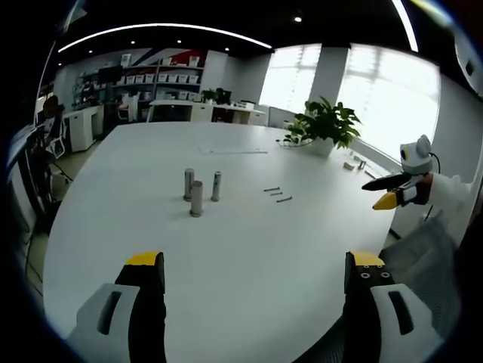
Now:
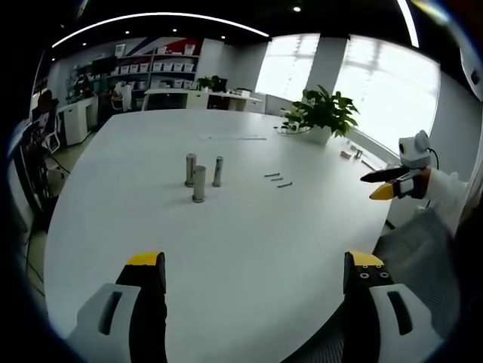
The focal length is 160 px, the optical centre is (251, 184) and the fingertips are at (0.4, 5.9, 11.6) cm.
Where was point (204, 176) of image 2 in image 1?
[201, 191]
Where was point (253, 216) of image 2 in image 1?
[251, 231]
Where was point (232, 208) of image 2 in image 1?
[230, 223]
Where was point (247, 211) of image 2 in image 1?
[244, 226]
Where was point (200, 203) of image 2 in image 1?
[197, 218]
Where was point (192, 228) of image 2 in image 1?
[189, 242]
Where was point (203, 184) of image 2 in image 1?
[200, 199]
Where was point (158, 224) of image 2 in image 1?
[157, 236]
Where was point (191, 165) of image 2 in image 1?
[189, 180]
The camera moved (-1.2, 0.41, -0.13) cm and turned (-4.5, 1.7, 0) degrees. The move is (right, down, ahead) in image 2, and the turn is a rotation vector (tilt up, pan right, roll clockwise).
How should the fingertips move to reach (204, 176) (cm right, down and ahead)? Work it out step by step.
Same point in image 1: (201, 191)
Lens distortion: small
With the camera's turn undone = (201, 191) rotated by (4.5, -1.7, 0) degrees = (196, 178)
Parallax in x = 196 - 204 = -8 px, too small to triangulate
Depth by eye ≈ 25.6 cm
Right of the camera ≈ -7.8 cm
Down from the camera ≈ -1.3 cm
From the fingertips = (right, down, depth) - fingertips = (-7.8, -1.3, 25.6) - (0.4, 5.9, 11.6) = (-8.2, -7.2, 14.0) cm
Would closing now pinch that exact spot? no
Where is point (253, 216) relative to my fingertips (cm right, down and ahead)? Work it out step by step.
Same point in image 1: (251, 231)
Lens distortion: small
With the camera's turn undone = (251, 231) rotated by (4.5, -1.7, 0) degrees = (246, 218)
Parallax in x = 246 - 253 = -7 px, too small to triangulate
Depth by eye ≈ 28.0 cm
Right of the camera ≈ 0.4 cm
Down from the camera ≈ 5.8 cm
From the fingertips = (right, down, depth) - fingertips = (0.4, 5.8, 28.0) - (0.4, 5.9, 11.6) = (0.0, -0.1, 16.4) cm
Would closing now pinch that exact spot? no
